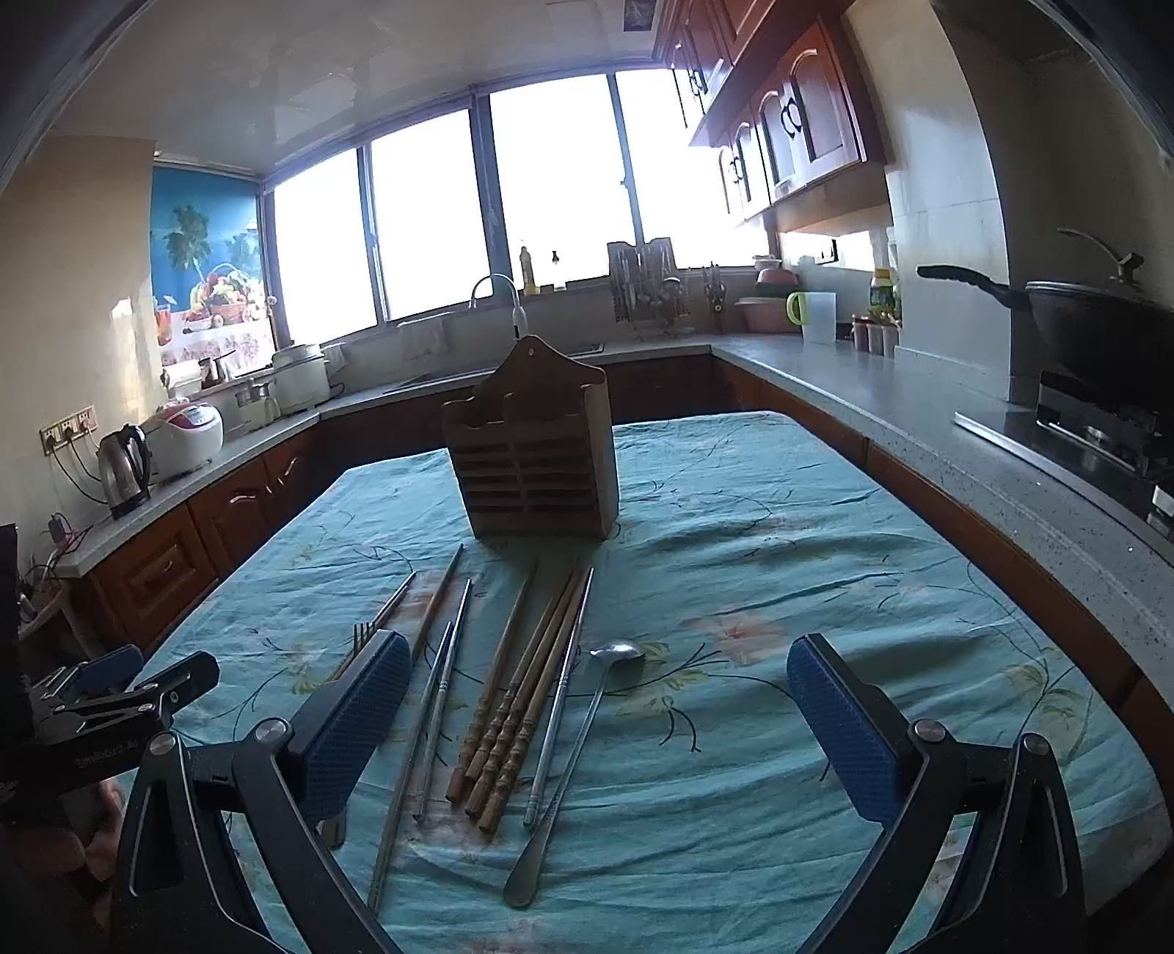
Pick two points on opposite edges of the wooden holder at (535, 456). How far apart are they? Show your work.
Physical size: about 19.2 cm
Edge pixels: (518, 341), (538, 536)
Apparent size = sqrt((538 - 518)^2 + (536 - 341)^2) = 196 px
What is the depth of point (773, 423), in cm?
64.9
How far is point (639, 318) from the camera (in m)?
1.655
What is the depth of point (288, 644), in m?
0.304
